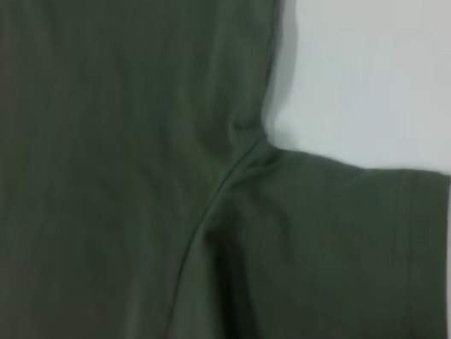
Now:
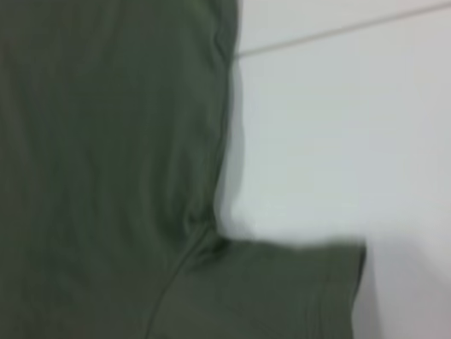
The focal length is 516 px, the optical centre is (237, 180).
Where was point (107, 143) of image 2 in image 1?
[138, 45]
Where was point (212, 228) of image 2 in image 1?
[263, 139]
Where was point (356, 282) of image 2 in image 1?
[442, 192]
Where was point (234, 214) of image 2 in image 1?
[288, 119]
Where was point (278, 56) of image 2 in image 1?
out of view
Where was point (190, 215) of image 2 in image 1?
[237, 121]
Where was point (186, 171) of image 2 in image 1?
[231, 72]
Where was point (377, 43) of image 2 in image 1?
out of view
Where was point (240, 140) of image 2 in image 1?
[294, 34]
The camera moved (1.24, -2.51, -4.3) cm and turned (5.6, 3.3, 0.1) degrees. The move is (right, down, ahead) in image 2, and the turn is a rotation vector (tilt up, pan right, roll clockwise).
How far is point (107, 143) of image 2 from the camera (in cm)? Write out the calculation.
Same point in image 1: (138, 45)
Lens distortion: small
Corrected for the turn = (138, 45) rotated by (-5.6, -3.3, -0.1) degrees = (109, 97)
Disparity in y = 97 - 143 = -46 px
Pixels from centre = 97 - 180 = -83 px
Depth = (focal length × move down - pixels from centre × move ahead) / disparity = (516 × (-2.51) - (-83) × (-4.3)) / (-46) = (-1295.16 - 356.9) / (-46) = -1652.06 / (-46) = 35.9 cm
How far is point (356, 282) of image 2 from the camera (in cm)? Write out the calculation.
Same point in image 1: (442, 192)
Lens distortion: small
Corrected for the turn = (442, 192) rotated by (-5.6, -3.3, -0.1) degrees = (410, 242)
Disparity in x = 410 - 356 = 54 px
Pixels from centre = 410 - 237 = 173 px
Depth = (focal length × move right - pixels from centre × move ahead) / disparity = (516 × 1.24 - 173 × (-4.3)) / 54 = (639.84 - (-743.9)) / 54 = 1383.74 / 54 = 25.6 cm
